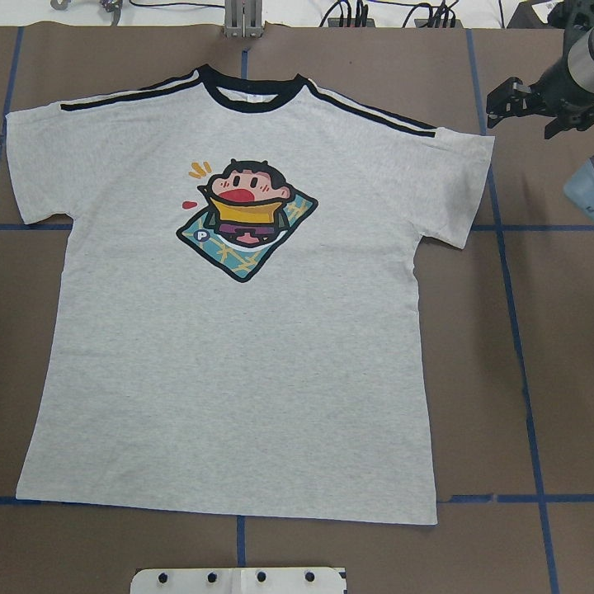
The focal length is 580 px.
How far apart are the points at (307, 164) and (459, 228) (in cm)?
26.0
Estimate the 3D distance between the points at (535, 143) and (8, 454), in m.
0.94
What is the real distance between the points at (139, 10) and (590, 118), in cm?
87.9
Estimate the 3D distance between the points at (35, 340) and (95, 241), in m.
0.17
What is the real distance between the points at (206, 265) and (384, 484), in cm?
39.7
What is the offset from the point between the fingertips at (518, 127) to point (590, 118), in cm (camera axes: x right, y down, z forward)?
6.4, 1.0, -7.7
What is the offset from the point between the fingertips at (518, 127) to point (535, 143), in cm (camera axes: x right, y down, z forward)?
6.7, 0.3, 8.5
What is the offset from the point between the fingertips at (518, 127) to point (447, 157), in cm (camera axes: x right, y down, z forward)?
-8.5, 2.9, 6.8
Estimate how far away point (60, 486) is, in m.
0.76
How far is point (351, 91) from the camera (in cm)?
98.9
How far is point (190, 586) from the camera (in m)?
0.71
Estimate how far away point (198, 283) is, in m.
0.86
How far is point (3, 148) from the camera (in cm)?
94.0
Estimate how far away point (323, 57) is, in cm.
102.1
